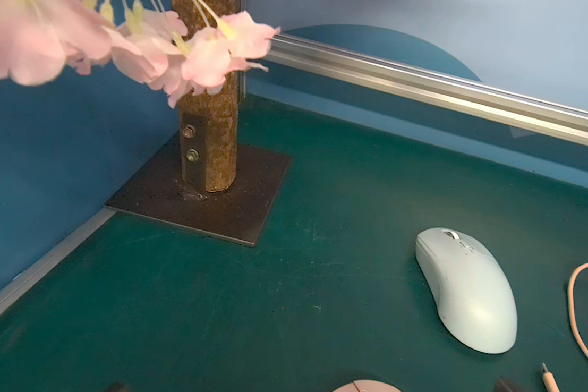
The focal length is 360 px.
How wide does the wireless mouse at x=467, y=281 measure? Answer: Around 58 millimetres, I'd say.
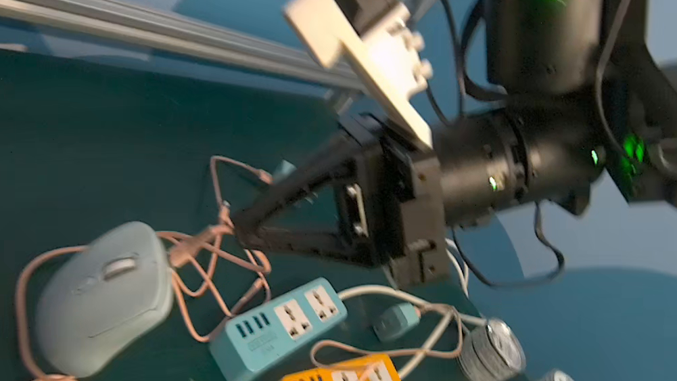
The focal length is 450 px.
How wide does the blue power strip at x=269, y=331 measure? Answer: Around 48 millimetres, I'd say.
